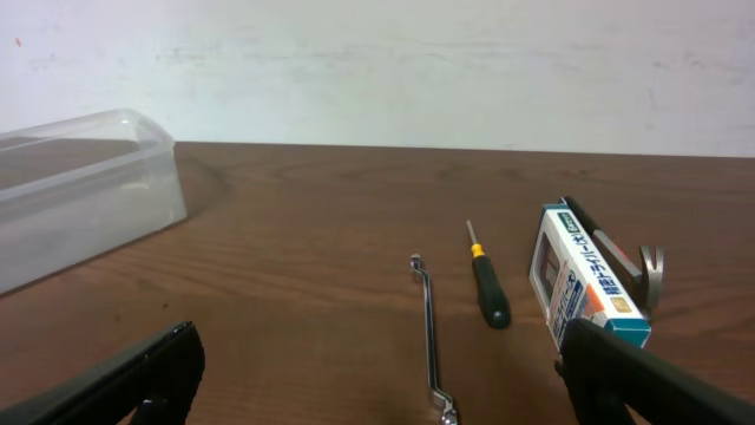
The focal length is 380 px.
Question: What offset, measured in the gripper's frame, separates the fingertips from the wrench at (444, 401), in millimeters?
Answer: Right by 45 mm, then down by 146 mm, then forward by 103 mm.

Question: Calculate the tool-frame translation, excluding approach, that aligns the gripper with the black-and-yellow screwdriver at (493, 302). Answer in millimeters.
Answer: Right by 94 mm, then down by 121 mm.

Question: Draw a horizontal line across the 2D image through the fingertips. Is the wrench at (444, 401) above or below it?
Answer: Below.

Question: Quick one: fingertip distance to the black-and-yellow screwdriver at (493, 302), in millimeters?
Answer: 232 mm.

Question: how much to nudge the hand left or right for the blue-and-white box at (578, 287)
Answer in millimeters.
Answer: Right by 134 mm.

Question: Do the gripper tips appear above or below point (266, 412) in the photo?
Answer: Above.

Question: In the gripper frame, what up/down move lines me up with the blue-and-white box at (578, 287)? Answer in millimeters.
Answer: Down by 79 mm.

